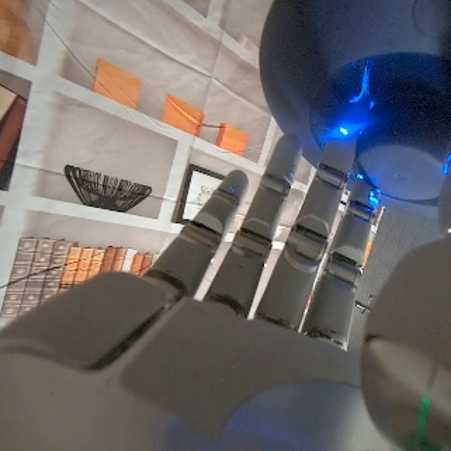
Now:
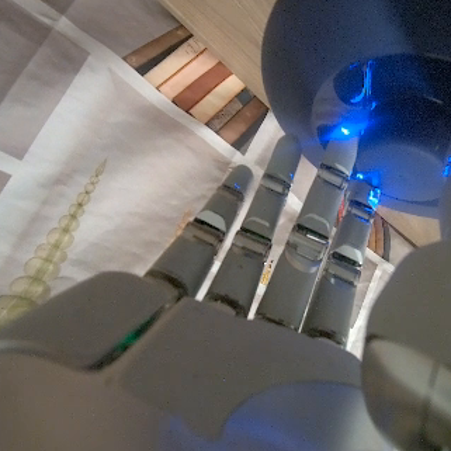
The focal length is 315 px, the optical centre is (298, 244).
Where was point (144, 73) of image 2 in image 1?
out of view
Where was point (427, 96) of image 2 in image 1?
moved
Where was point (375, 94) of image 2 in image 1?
moved
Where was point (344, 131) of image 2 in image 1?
moved
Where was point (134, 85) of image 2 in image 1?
out of view
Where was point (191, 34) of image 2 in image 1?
out of view
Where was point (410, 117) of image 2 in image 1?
moved
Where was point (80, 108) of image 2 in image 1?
out of view
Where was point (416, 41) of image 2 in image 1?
moved
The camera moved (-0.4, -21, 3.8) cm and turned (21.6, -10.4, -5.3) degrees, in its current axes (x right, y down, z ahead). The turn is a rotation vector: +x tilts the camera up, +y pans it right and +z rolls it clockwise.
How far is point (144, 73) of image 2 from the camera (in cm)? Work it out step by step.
Same point in image 1: out of view, so can't triangulate
Depth by eye ~ 38.9 cm
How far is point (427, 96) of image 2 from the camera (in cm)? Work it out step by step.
Same point in image 1: it moved, so can't triangulate
Depth by eye ~ 11.7 cm
